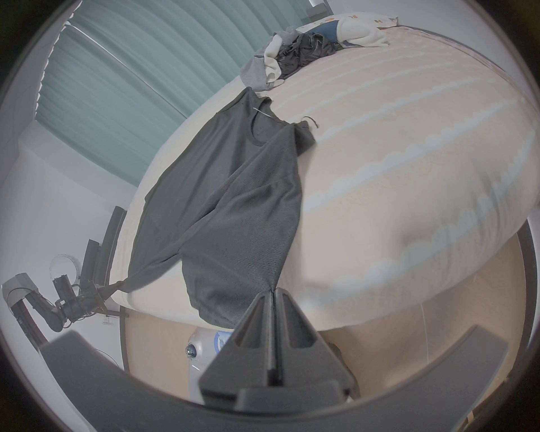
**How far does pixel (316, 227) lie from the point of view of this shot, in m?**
~0.119m

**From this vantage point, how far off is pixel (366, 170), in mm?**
~114mm

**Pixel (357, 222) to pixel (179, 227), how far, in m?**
~0.285m

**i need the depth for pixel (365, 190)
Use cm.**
~10.8cm

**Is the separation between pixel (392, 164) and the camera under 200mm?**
Yep

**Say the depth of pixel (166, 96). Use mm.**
~1059mm

